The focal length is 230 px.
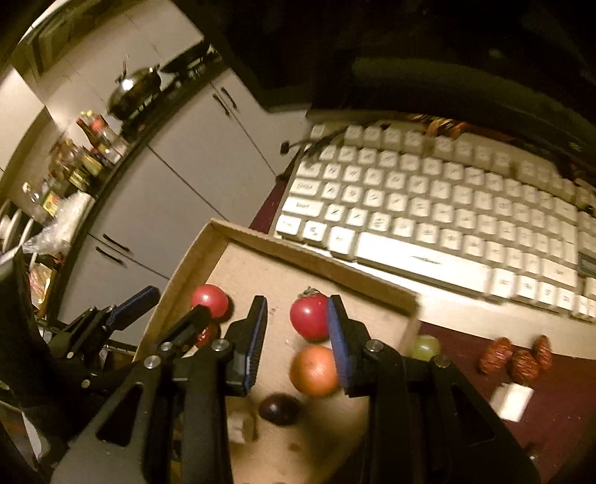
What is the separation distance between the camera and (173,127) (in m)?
0.697

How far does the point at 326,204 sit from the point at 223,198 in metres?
0.921

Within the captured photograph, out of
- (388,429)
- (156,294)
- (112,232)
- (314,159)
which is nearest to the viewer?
(388,429)

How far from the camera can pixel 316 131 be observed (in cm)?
20.8

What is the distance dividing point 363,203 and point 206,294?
15.1 centimetres

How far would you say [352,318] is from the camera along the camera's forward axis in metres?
0.161

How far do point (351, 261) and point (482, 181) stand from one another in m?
0.128

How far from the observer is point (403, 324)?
5.67 inches

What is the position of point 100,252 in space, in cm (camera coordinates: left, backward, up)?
(69.8, -60.2, -2.4)

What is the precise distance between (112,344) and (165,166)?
794 millimetres

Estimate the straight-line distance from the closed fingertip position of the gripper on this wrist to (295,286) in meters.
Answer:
0.061

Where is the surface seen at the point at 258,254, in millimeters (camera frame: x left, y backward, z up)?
(36, -221, -8)

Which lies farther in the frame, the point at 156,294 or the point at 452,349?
the point at 156,294

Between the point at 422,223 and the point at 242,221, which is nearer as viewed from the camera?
the point at 422,223

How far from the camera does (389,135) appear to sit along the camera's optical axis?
17.2 centimetres

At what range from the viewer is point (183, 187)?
0.828m

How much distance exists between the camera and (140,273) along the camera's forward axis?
2.514 ft

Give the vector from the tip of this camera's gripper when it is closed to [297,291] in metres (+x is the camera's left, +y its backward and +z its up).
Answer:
(-0.001, -0.058, -0.002)

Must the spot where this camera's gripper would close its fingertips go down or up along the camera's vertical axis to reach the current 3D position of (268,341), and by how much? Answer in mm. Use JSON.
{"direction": "down", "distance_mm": 42}

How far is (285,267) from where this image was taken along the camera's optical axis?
0.663 feet

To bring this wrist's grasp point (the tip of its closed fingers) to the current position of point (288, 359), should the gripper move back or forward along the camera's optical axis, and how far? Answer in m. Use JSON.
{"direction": "forward", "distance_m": 0.034}

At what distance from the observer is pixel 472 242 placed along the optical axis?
0.414ft

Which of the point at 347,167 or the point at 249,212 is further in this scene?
the point at 249,212

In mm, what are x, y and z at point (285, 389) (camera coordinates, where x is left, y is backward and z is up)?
(8, -152, -111)

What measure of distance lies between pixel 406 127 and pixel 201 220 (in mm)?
940

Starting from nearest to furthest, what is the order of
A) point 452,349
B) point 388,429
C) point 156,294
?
point 388,429 → point 452,349 → point 156,294
